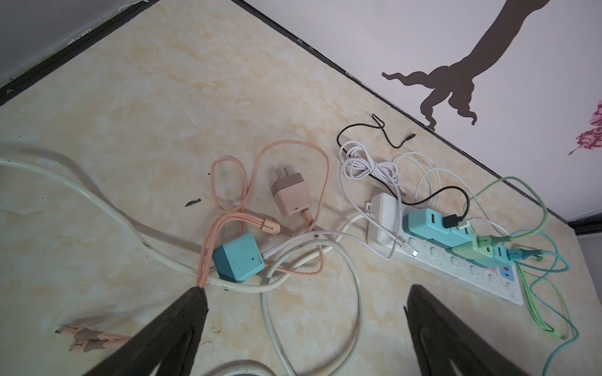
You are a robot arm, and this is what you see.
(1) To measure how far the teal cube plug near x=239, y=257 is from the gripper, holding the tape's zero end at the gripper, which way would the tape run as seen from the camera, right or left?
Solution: left
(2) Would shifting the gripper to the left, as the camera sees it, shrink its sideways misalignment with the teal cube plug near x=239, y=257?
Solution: yes
